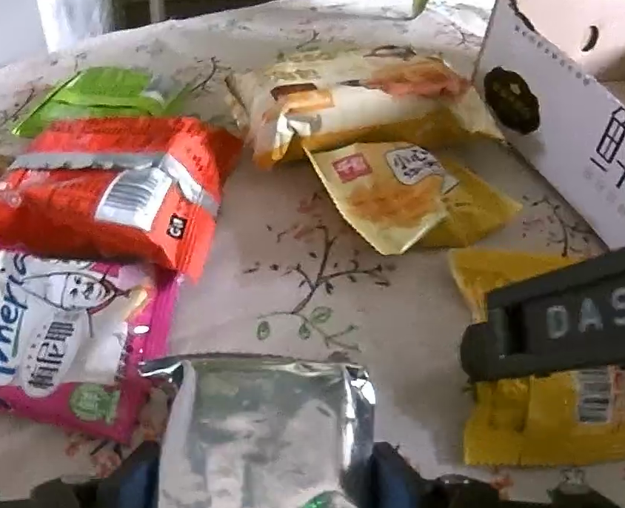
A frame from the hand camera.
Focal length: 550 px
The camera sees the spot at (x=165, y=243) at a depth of 0.184 m.
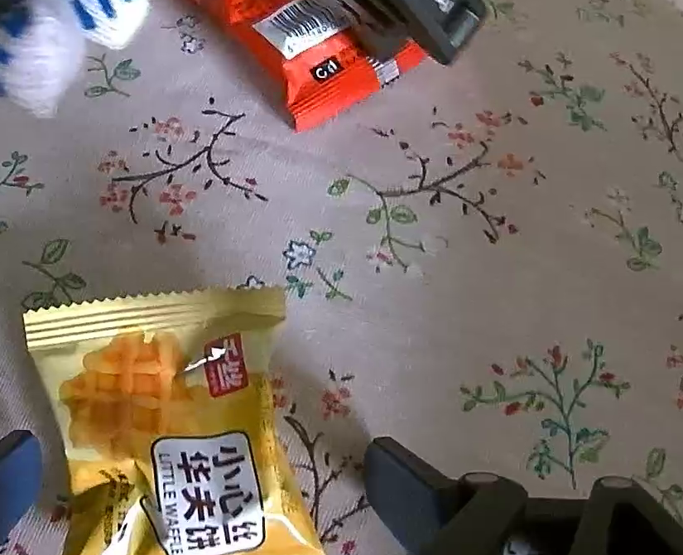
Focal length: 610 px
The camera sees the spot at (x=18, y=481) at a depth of 0.103 m.
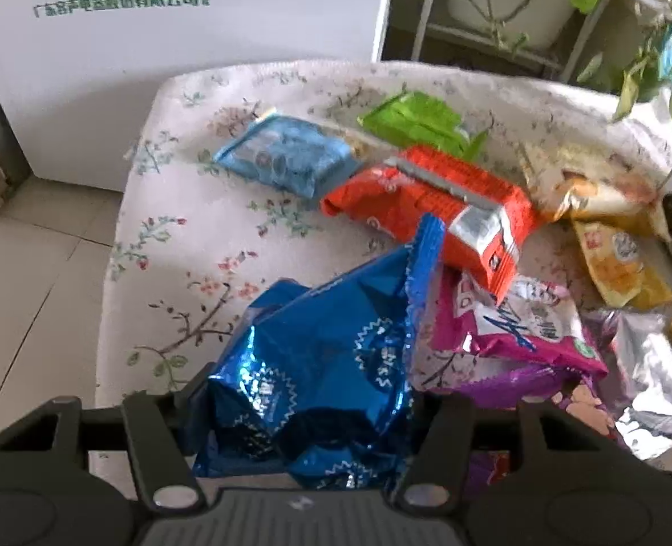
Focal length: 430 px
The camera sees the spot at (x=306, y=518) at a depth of 0.055 m.
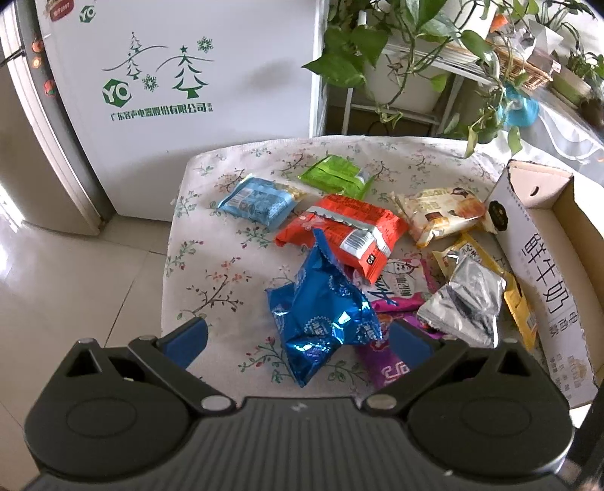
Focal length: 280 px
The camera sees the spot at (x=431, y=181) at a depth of 0.359 m.
